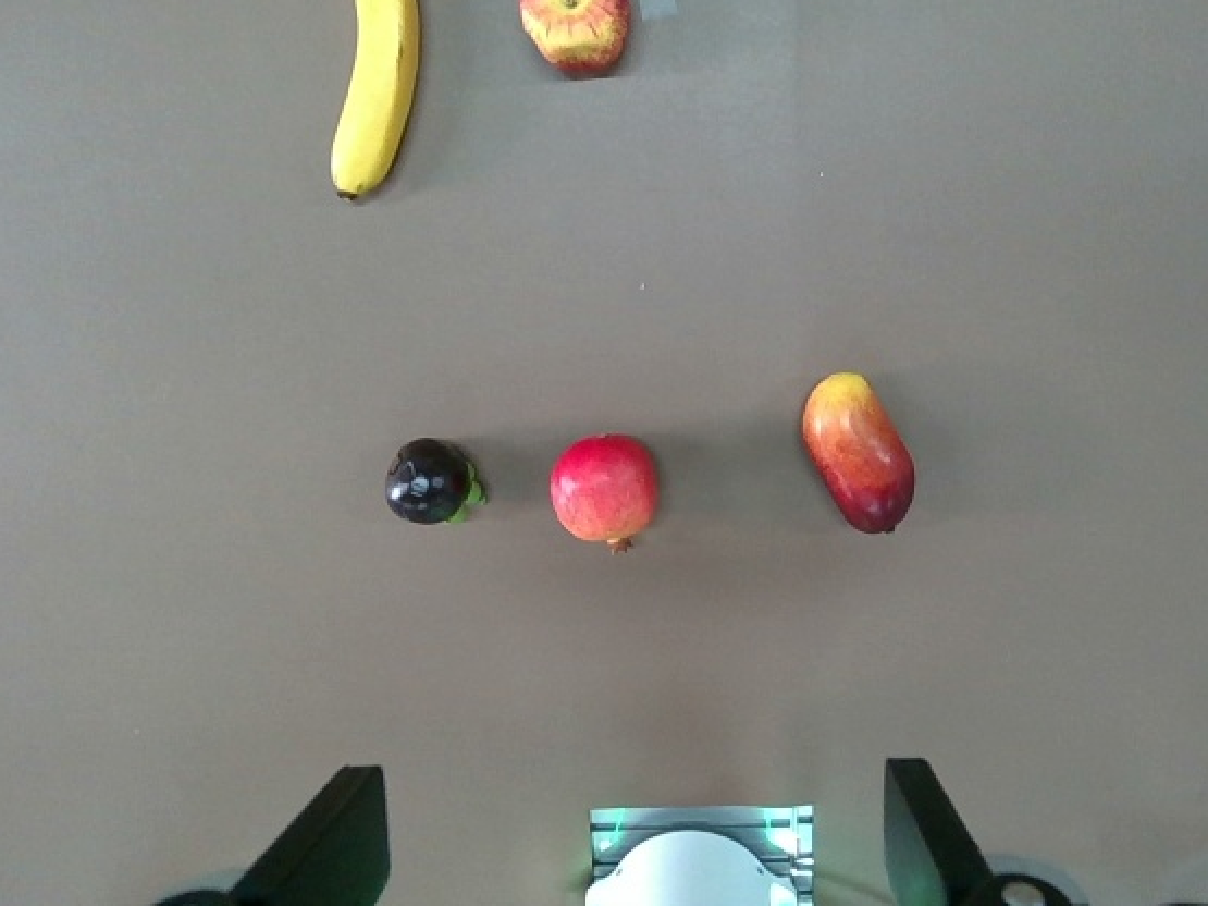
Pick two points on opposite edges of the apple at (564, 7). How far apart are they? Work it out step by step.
Actual size: about 6.5 cm
Edges: (521, 7), (627, 7)
Size in the image = 627 - 521 = 106 px
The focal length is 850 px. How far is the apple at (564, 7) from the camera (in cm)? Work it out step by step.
Depth = focal length * actual size / size in the image = 850 * 6.5 / 106 = 52.1 cm
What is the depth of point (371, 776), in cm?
14.1
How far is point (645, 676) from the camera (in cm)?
70.3
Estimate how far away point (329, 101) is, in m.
0.58
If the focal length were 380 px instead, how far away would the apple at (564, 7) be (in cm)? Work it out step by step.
Depth = focal length * actual size / size in the image = 380 * 6.5 / 106 = 23.3 cm
